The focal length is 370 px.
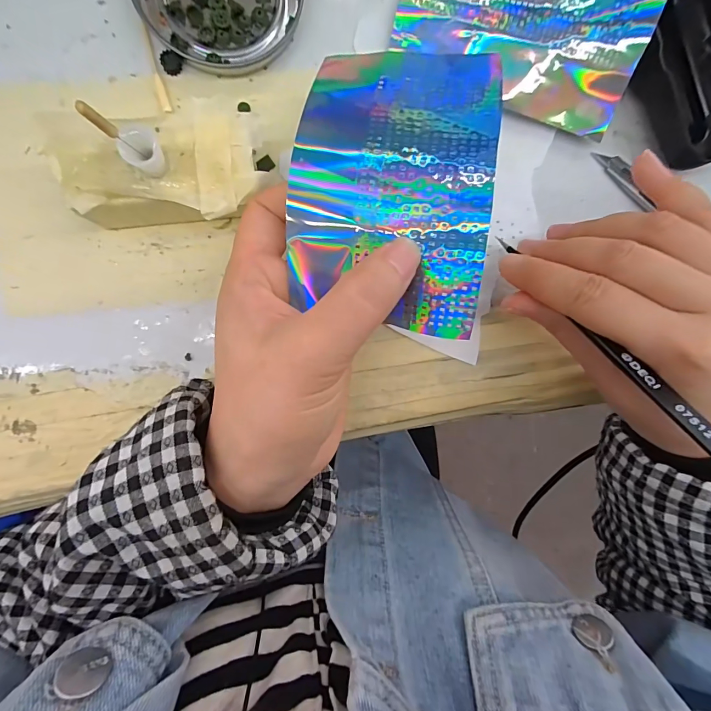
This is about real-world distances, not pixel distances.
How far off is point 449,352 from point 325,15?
0.183 metres

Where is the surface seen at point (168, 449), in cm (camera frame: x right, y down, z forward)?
(-6.8, 3.4, 13.7)

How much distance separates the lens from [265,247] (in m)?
0.152

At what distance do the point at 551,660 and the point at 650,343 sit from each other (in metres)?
0.143

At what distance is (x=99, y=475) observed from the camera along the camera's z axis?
0.460ft

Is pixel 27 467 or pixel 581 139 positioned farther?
pixel 581 139

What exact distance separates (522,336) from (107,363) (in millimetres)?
220

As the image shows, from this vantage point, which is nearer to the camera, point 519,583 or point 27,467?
point 27,467

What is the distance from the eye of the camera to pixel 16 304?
183 mm

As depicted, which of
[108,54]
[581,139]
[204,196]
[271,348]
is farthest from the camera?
[581,139]

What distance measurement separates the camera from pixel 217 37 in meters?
0.183

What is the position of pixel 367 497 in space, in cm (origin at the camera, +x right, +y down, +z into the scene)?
(0.9, 10.0, 26.5)

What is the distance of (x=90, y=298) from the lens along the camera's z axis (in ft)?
0.612

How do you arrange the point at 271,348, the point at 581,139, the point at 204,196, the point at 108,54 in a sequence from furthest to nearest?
1. the point at 581,139
2. the point at 108,54
3. the point at 204,196
4. the point at 271,348

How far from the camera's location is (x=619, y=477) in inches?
8.19

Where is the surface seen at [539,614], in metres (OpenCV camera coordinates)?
(0.091, 0.128, 0.185)

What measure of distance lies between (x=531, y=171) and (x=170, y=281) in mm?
203

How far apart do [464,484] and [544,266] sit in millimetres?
977

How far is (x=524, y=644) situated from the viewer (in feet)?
0.560

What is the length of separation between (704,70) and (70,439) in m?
0.396

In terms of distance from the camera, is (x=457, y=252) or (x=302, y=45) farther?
(x=302, y=45)

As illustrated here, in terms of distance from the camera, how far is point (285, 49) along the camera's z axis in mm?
190

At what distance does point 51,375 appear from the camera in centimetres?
18.8
